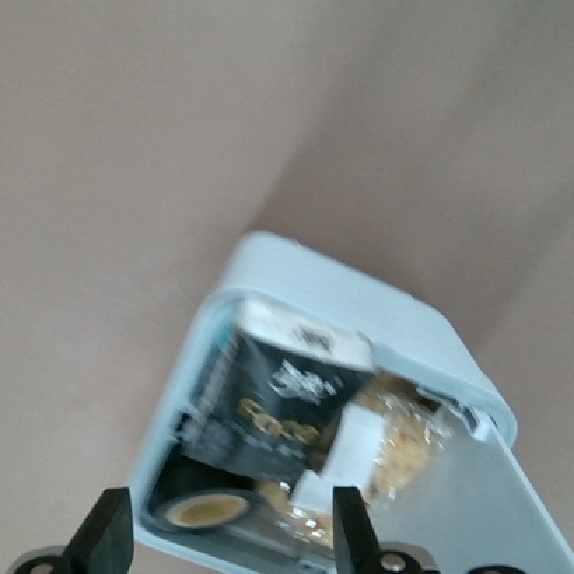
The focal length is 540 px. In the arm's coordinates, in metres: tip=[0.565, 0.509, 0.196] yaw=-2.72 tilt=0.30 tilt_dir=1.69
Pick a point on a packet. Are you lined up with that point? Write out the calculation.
Packet: pixel (277, 402)
Spot straight below the gripper: (249, 416)
Error right in the picture ≈ 0.012 m
Error up in the picture ≈ 0.007 m
Picture right, in the arm's axes = (cos(yaw), sin(yaw)) = (cos(-2.72), sin(-2.72)) = (-0.912, -0.409)
Picture up, in the arm's axes = (-sin(yaw), cos(yaw)) = (0.409, -0.912)
Move = error right * picture right + error up * picture up = 0.012 * (-0.912, -0.409) + 0.007 * (0.409, -0.912) = (-0.008, -0.011) m
Goal = tip + move = (0.565, 0.509) + (-0.008, -0.011) = (0.557, 0.498) m
Length of the move = sqrt((-0.008)^2 + (-0.011)^2) = 0.014 m
Lined up (within 0.02 m)? 0.014 < 0.02, so yes
